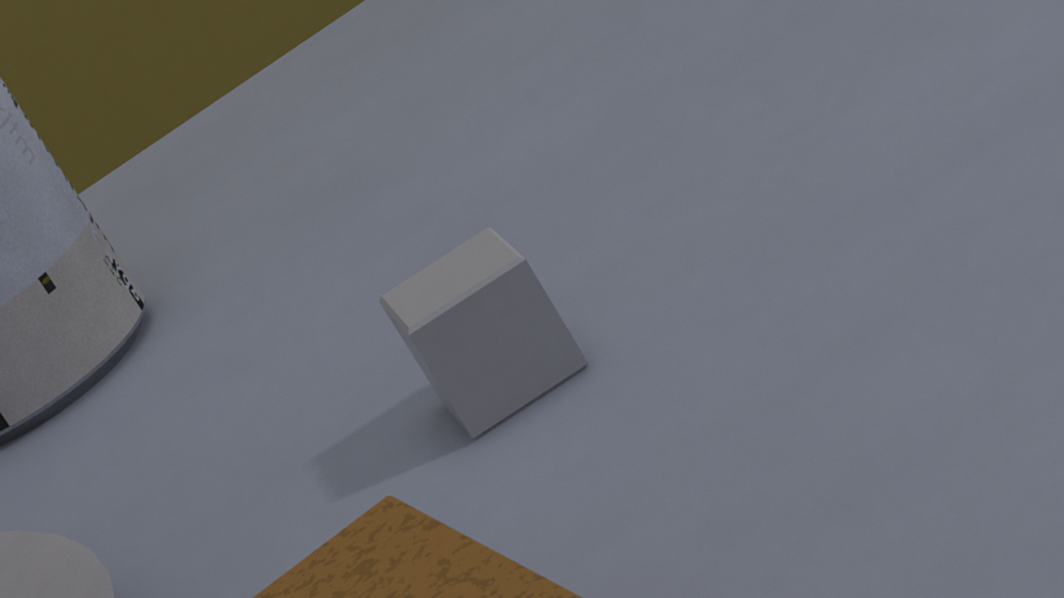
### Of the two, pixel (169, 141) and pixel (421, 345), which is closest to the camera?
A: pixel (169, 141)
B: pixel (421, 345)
B

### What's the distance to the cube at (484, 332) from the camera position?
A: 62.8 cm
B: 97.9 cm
A

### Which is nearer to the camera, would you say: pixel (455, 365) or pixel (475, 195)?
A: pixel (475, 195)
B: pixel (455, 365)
B

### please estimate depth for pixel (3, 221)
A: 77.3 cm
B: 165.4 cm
A

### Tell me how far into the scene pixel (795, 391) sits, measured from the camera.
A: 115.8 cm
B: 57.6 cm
B

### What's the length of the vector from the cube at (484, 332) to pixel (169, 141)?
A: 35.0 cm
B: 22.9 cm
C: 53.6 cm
A

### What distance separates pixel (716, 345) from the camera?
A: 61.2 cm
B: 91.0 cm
A

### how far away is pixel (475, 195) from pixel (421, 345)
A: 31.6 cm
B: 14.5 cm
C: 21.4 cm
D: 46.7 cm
B

